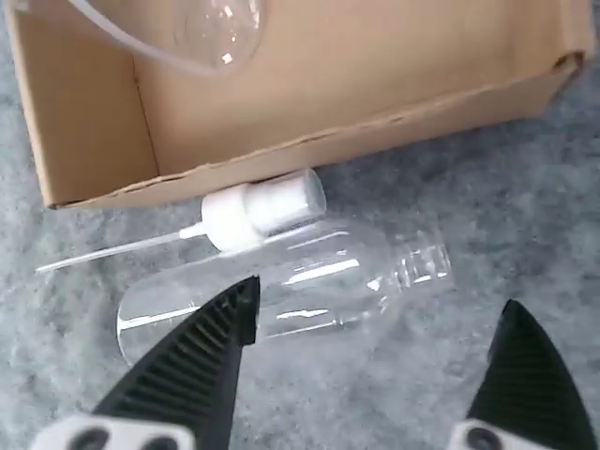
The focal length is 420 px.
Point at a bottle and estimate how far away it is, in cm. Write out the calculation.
Location: (330, 276)
Opposite edges: (275, 236), (286, 336)
Size in pixels = √((286 − 275)² + (336 − 236)²) = 101 px
True size ≈ 3.9 cm
Distance from the camera = focal length × true size ÷ size in pixels = 420 × 3.9 ÷ 101 = 16.2 cm
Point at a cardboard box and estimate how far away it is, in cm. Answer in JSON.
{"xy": [349, 79], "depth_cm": 14.7}
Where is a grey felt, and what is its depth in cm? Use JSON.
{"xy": [511, 189], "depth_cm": 13.1}
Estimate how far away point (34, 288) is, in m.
0.208
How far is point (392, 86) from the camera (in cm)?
14.2
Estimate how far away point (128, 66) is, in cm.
18.2
